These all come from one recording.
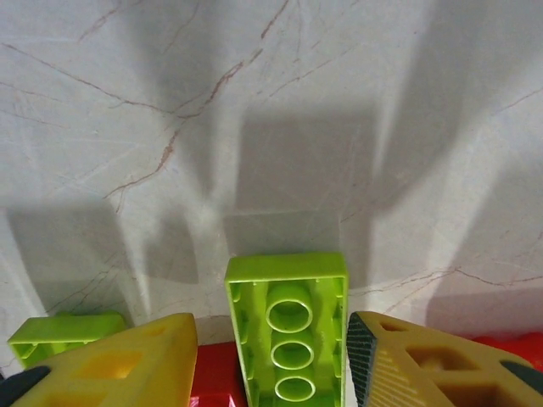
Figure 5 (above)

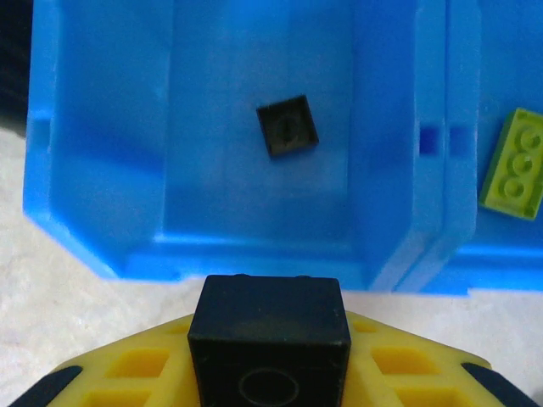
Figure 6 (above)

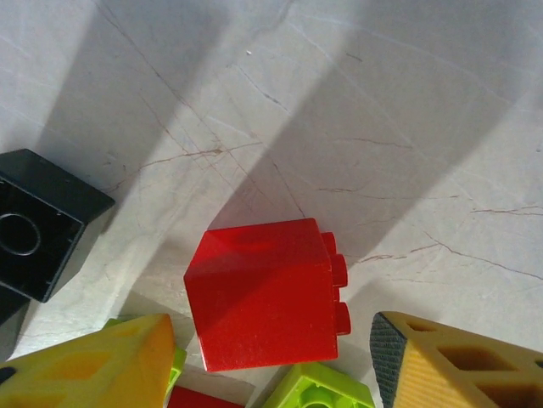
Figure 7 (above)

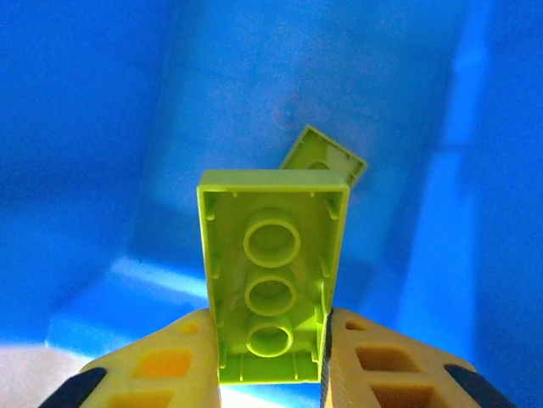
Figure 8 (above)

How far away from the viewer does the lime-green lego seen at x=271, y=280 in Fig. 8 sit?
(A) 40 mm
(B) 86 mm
B
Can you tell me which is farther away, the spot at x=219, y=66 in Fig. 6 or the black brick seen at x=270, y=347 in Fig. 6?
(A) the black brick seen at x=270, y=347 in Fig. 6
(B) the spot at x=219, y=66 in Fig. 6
B
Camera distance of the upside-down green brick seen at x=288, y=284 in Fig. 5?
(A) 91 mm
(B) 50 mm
A
